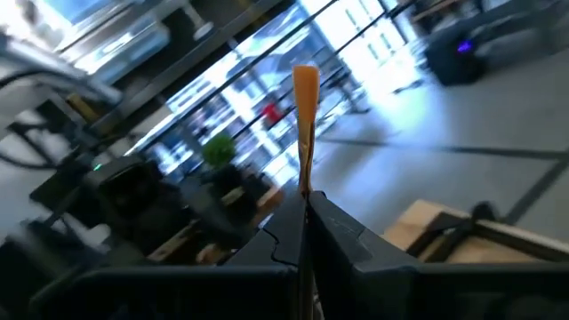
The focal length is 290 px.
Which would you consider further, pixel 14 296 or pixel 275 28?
pixel 275 28

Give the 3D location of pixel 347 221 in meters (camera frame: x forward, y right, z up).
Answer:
(0.078, 0.017, -0.017)

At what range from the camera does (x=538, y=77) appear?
2382mm

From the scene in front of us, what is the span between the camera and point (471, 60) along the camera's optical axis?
9.868ft

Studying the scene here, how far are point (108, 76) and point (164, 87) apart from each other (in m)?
0.680

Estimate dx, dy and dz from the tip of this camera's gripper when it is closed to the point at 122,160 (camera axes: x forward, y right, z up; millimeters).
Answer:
(148, -154, 16)

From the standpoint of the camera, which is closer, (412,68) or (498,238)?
(498,238)

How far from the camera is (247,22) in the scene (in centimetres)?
416.6

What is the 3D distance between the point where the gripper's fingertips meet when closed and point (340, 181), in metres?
3.197

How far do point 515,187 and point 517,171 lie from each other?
0.477ft

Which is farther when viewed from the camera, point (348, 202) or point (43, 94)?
point (43, 94)

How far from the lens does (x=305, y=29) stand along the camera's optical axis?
4.352m

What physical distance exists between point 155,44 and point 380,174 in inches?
128.97

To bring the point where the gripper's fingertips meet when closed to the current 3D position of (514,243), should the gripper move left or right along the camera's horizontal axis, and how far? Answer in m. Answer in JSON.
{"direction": "right", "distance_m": 0.390}

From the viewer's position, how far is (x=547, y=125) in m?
1.893

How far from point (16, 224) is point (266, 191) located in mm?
3571

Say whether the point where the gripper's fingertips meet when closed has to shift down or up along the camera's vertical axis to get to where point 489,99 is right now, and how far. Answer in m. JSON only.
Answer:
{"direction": "up", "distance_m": 0.551}

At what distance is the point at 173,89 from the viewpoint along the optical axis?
13.313ft

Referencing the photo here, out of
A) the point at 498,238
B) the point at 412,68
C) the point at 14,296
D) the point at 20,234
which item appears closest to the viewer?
the point at 498,238

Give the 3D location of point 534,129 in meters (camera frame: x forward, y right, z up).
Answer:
(1.936, 1.702, 0.191)

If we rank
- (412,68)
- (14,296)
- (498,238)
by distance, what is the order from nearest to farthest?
(498,238) → (14,296) → (412,68)

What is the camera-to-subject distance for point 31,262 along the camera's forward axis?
3023mm

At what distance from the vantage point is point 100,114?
3848mm

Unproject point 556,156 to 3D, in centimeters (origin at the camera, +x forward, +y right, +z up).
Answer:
(166.1, 158.3, 0.9)

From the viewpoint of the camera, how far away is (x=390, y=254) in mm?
62

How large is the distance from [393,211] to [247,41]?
10.493 ft

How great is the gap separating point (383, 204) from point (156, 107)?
3.247 meters
